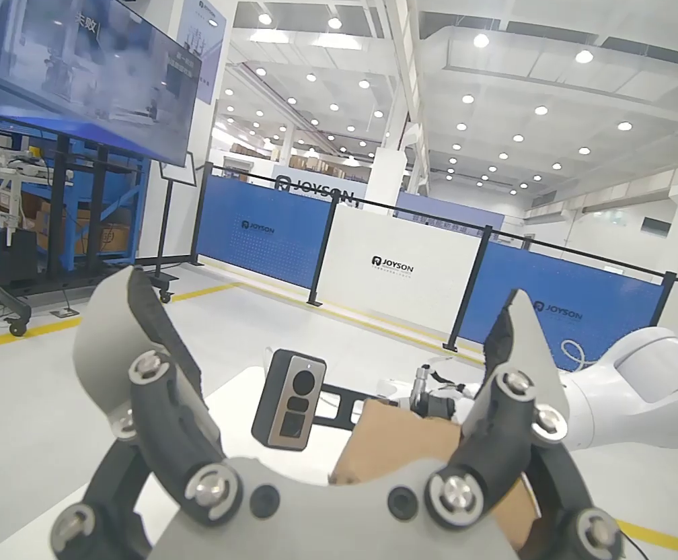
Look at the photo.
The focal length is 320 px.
How far does the camera sit from the spot at pixel (278, 318)? (in metres) About 2.72 m.
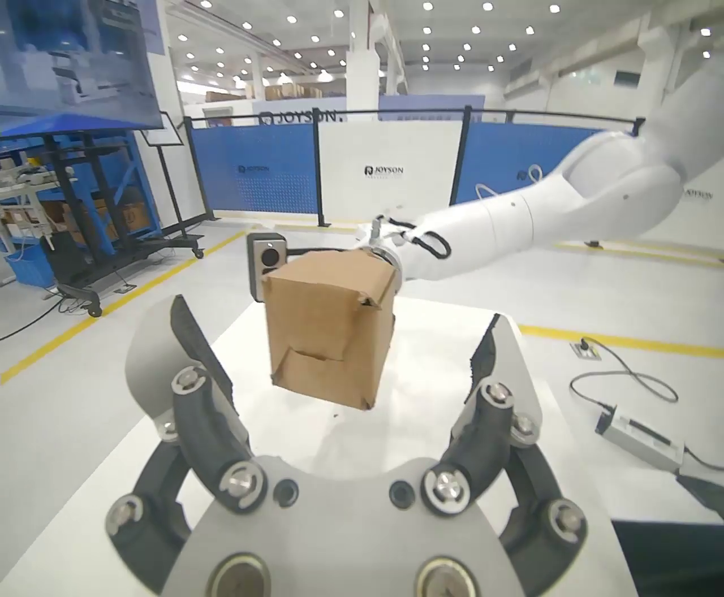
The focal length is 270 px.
How far does the camera sit from the spot at pixel (206, 130)? (in metres) About 2.89 m.
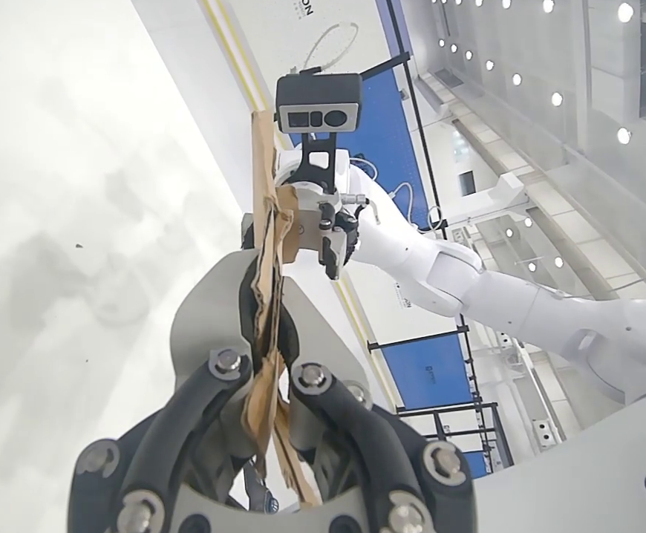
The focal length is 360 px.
How far does the camera sit from the spot at pixel (484, 113)? (in metres) About 6.66 m.
